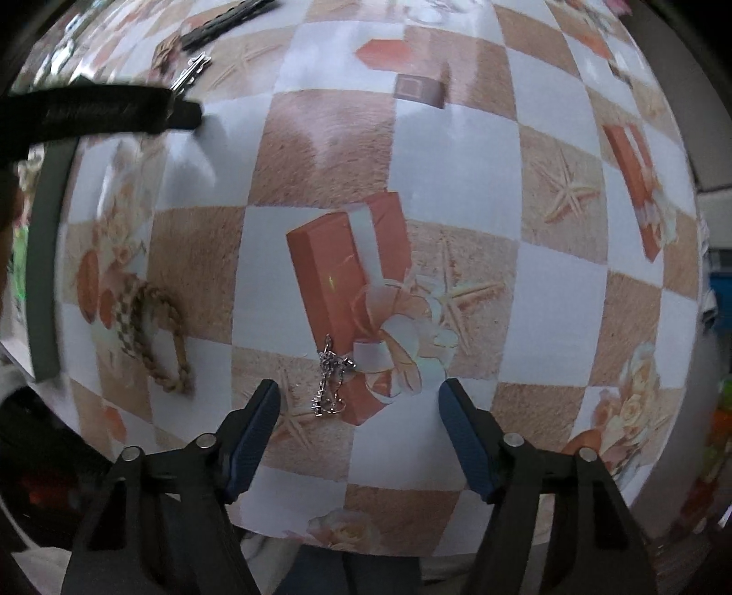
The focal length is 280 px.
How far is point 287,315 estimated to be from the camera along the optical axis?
114 millimetres

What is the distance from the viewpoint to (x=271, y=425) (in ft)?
0.320

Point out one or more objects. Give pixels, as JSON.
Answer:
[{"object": "small silver chain", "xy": [332, 380]}, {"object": "tan braided cord", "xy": [164, 338]}]

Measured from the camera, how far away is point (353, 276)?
111mm

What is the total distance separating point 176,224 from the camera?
0.113 m

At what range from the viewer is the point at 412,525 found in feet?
0.397

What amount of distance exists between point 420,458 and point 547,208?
5.13 inches

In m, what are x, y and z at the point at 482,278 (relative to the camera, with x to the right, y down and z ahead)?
(0.051, -0.014, 0.107)

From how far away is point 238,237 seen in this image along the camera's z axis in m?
0.112

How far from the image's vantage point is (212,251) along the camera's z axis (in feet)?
0.371

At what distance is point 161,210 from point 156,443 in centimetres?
13.8

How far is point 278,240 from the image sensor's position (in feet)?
0.363

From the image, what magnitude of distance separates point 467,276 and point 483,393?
0.052 metres

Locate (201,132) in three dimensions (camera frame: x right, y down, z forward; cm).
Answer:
(-8.1, -9.3, 10.7)

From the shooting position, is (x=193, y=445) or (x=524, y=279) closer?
(x=193, y=445)

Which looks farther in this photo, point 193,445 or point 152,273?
point 152,273

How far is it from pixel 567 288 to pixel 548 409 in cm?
6.0
